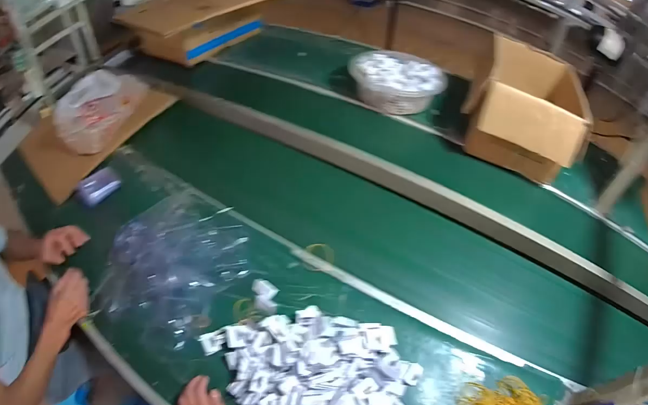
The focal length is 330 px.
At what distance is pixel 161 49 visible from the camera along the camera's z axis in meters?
1.108

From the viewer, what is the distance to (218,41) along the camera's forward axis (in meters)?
1.212

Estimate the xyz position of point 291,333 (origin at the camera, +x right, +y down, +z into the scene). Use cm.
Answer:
(-5.6, 21.6, 52.3)

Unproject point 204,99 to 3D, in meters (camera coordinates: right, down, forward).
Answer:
(-0.366, -0.318, 0.939)

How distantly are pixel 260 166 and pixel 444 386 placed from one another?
0.649 metres

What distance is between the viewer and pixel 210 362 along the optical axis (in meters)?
0.511

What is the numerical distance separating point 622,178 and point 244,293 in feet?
3.194

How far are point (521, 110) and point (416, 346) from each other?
59.2 cm

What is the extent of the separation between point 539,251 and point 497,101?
1.211 ft

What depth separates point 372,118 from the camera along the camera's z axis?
1.067 meters

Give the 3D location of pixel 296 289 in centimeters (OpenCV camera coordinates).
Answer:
(-5.2, 16.2, 60.5)

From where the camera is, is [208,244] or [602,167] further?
[602,167]

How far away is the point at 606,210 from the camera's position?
0.706 meters

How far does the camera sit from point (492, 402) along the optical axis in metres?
0.445

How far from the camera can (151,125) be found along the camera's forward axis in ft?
3.218

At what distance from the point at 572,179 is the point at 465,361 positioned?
2.349 feet

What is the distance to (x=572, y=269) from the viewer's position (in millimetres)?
587

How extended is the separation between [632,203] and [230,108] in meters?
1.415

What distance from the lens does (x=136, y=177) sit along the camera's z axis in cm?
79.2
